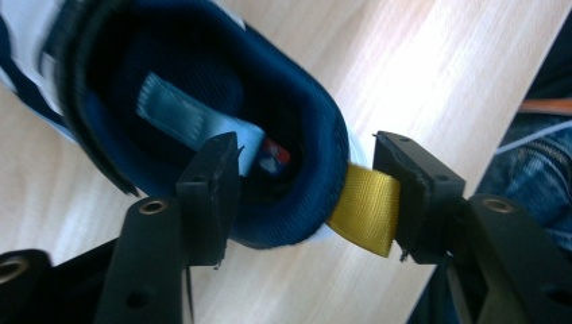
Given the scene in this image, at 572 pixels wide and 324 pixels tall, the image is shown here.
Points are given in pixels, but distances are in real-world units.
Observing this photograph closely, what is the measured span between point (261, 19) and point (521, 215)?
169 mm

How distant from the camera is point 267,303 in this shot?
183 mm

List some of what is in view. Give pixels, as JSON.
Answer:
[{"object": "navy heel collar", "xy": [317, 135]}]

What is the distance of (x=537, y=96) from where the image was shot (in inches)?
9.60

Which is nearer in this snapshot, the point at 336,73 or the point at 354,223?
the point at 354,223

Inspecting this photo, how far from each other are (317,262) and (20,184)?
0.19 meters

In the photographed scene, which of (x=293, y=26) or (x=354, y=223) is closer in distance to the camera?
(x=354, y=223)

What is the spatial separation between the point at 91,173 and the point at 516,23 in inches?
11.36

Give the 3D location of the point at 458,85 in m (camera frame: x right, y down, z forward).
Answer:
(0.112, -0.050, 0.190)

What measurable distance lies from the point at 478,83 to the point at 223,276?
0.21 m

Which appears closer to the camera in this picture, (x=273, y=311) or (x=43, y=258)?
(x=43, y=258)

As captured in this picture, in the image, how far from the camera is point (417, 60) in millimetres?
188

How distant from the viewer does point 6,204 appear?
174 millimetres

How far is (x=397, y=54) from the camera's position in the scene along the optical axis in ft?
0.61

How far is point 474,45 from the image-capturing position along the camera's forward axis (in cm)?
19.1

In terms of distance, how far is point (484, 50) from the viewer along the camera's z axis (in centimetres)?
19.1

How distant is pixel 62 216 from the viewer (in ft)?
0.58

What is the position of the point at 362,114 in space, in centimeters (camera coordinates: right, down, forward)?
(4.8, -3.1, 18.6)
